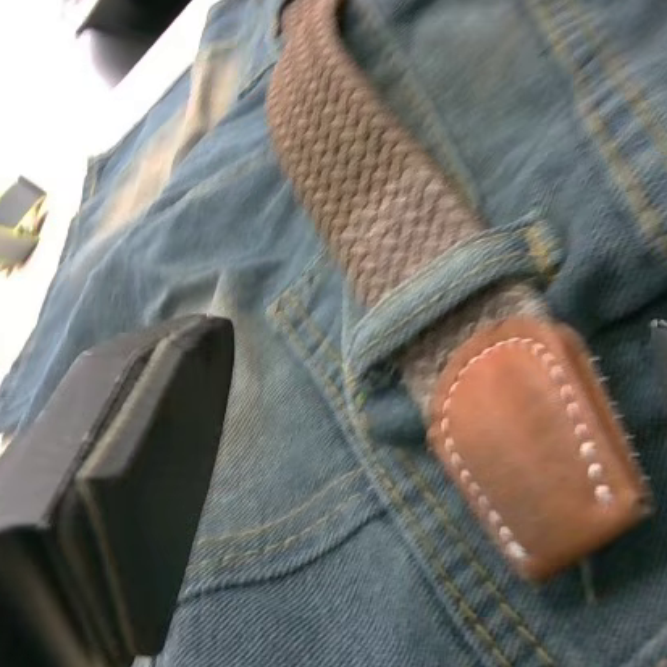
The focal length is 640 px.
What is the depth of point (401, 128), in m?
0.14
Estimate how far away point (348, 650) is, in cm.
11.9
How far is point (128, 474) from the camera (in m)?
0.06
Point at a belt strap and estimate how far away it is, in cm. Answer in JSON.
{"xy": [383, 204], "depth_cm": 13.7}
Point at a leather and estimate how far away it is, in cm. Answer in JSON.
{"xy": [527, 436], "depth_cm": 9.8}
